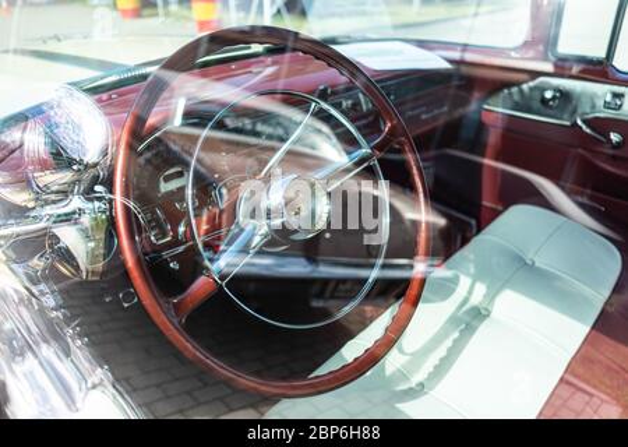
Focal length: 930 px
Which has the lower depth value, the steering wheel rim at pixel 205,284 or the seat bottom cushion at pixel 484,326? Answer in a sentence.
Of the steering wheel rim at pixel 205,284 and the seat bottom cushion at pixel 484,326, the camera is closer to the steering wheel rim.
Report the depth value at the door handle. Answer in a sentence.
The range from the camera to the door handle is 2.05 m.
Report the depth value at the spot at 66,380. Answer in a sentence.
The spot at 66,380 appears at a camera distance of 1.25 m.
